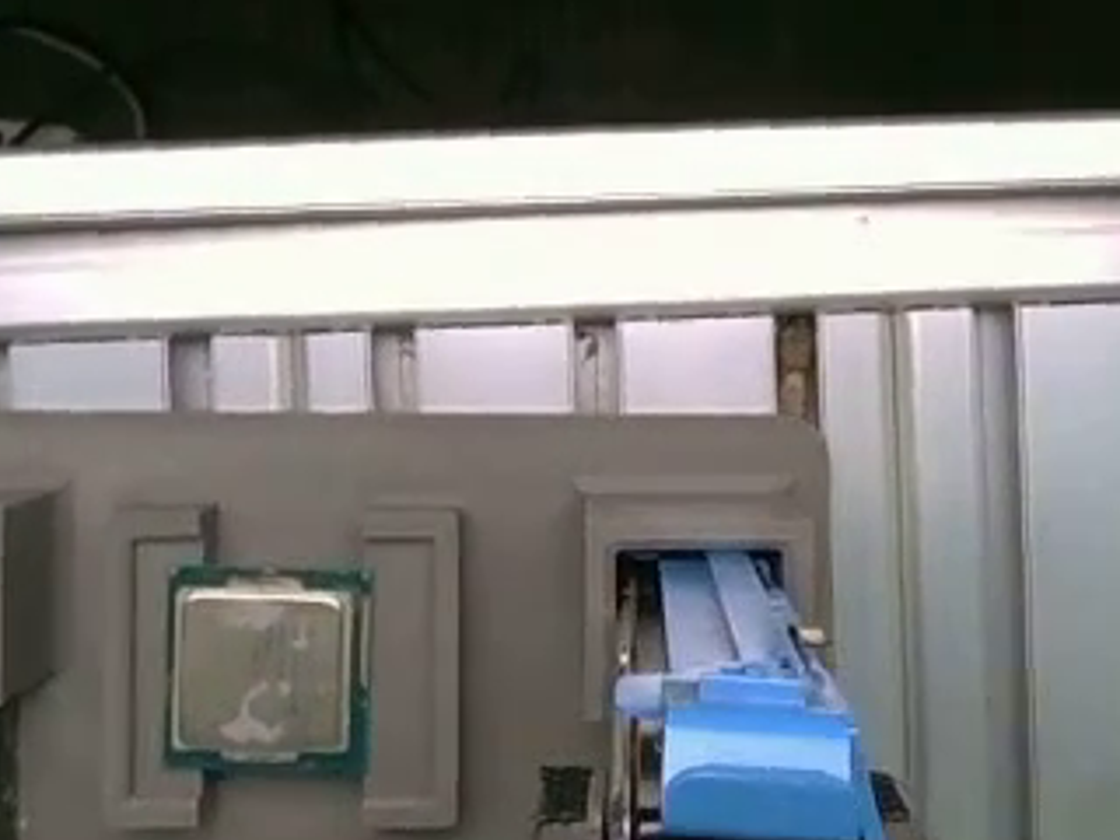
distance from camera to the processor chip: 25.2 centimeters
the processor chip grasp width: 3.5 centimeters
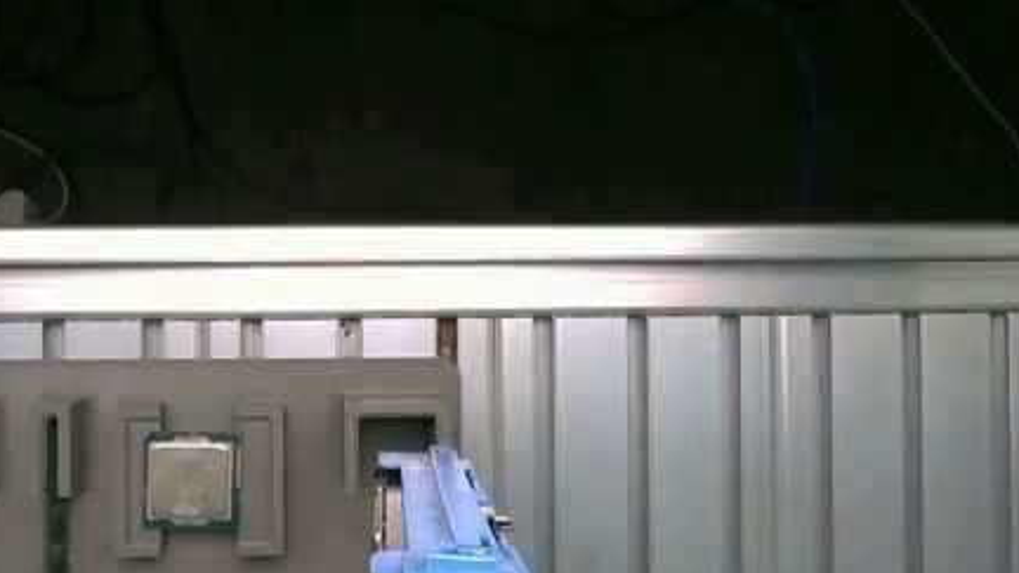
distance from camera to the processor chip: 35.8 centimeters
